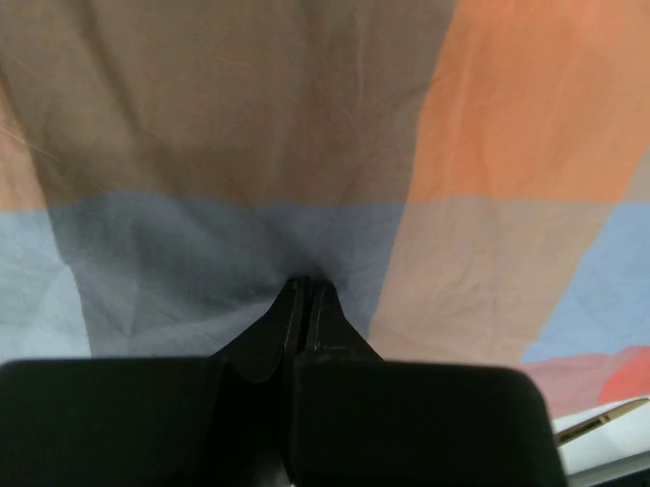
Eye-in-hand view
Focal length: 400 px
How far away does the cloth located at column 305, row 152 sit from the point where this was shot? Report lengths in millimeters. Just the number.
120
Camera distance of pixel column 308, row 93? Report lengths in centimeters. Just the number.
11.0
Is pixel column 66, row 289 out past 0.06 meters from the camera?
Yes
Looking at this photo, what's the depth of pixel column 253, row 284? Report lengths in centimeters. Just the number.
14.3
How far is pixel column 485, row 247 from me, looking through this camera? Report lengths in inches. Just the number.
6.1
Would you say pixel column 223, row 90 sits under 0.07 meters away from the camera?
No
